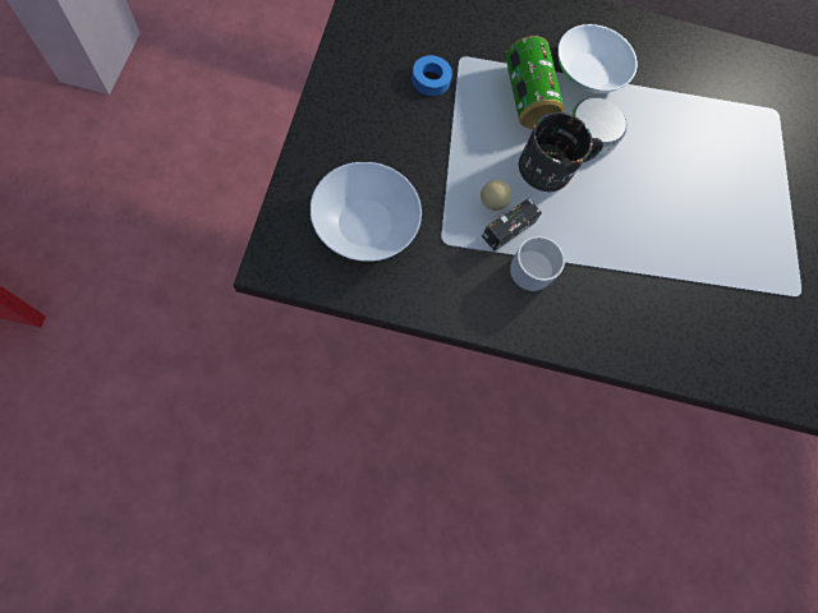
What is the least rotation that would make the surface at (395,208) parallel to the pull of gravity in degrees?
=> ~54 deg.
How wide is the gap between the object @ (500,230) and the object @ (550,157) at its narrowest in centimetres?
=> ~4.0 cm.
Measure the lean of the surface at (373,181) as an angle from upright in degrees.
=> ~47 deg.
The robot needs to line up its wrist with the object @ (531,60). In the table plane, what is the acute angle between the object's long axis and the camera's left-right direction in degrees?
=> ~83 deg.
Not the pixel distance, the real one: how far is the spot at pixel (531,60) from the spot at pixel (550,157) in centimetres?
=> ~17.2 cm.
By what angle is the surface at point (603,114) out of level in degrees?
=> ~0 deg.
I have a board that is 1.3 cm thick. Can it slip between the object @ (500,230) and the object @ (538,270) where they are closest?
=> Yes.
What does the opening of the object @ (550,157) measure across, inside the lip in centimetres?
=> ~7.7 cm.
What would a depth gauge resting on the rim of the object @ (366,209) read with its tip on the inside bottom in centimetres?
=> ~3.7 cm.
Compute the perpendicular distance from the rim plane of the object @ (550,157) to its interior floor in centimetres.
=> ~7.0 cm.
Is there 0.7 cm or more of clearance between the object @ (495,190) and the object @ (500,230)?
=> Yes.
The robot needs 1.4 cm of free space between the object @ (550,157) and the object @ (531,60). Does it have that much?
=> Yes.
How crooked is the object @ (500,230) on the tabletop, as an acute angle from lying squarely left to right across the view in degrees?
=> ~38 deg.
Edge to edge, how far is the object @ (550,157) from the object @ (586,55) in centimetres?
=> ~9.7 cm.
